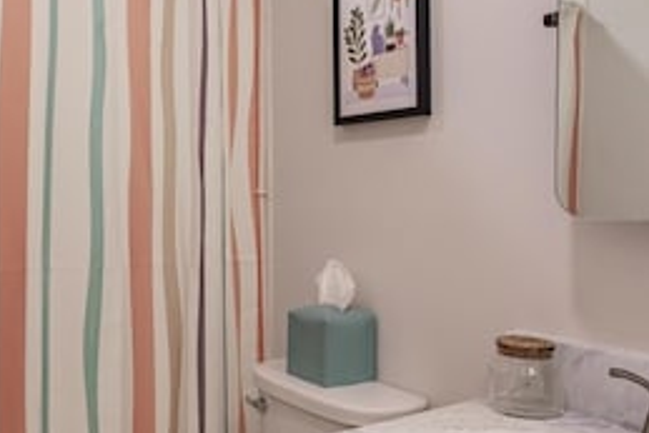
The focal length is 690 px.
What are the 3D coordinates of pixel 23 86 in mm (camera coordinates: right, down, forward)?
(-649, -279, 1386)

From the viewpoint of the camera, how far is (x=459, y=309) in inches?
53.0

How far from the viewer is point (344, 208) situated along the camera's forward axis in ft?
5.25

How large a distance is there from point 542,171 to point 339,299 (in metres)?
0.52

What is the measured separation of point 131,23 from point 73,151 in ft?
1.10

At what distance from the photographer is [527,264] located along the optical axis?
124 centimetres

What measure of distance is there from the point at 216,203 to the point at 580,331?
0.87 m

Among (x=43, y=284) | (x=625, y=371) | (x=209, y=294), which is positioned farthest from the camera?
(x=209, y=294)

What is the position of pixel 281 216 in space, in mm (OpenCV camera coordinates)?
(-125, 0, 1787)

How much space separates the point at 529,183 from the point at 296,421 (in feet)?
2.22

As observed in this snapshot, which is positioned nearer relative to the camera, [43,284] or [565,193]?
[565,193]

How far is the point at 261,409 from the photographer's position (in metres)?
1.62

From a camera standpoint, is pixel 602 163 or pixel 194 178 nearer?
pixel 602 163

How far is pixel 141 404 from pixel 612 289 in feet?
3.34

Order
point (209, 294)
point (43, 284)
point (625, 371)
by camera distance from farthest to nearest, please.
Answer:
point (209, 294) → point (43, 284) → point (625, 371)

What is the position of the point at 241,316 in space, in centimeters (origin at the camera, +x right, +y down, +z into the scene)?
(-22, 26, 174)

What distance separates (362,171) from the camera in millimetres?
1556

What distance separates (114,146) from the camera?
4.98ft

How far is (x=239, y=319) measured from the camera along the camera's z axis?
1739 millimetres

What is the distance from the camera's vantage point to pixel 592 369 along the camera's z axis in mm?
1142

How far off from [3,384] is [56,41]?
748 millimetres

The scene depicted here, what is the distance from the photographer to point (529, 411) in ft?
3.74
